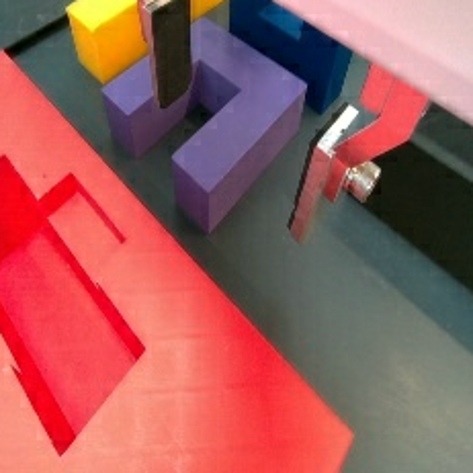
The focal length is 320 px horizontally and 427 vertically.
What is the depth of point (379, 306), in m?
0.176
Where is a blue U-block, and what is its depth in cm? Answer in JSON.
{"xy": [320, 60], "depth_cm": 22.8}
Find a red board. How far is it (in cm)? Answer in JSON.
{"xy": [62, 277], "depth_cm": 17.2}
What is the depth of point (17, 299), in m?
0.166
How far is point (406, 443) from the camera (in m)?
0.145
